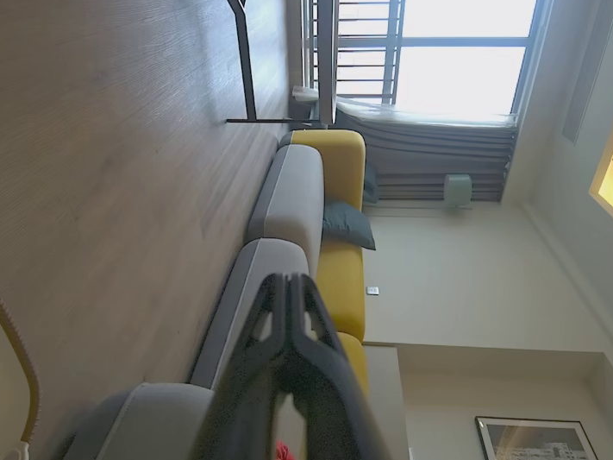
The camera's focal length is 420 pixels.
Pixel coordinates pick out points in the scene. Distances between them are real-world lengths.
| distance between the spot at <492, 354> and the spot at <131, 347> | 2.38 metres. |
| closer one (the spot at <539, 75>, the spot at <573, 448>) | The spot at <573, 448>. |
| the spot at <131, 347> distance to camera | 1.01 metres. |
